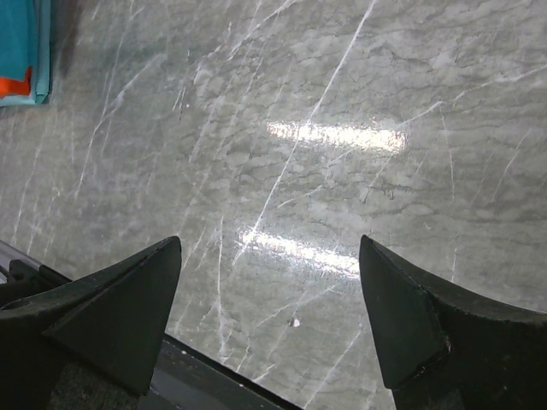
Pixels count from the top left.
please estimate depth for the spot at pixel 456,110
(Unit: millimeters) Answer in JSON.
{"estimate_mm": 226}

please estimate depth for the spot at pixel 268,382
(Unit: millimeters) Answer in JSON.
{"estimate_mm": 307}

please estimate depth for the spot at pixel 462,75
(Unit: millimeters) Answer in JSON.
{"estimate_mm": 223}

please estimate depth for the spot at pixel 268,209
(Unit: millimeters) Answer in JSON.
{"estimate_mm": 304}

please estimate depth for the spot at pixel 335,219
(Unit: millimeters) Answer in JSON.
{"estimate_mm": 271}

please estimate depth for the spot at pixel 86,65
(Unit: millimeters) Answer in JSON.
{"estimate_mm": 454}

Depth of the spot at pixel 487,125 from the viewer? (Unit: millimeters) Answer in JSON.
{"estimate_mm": 217}

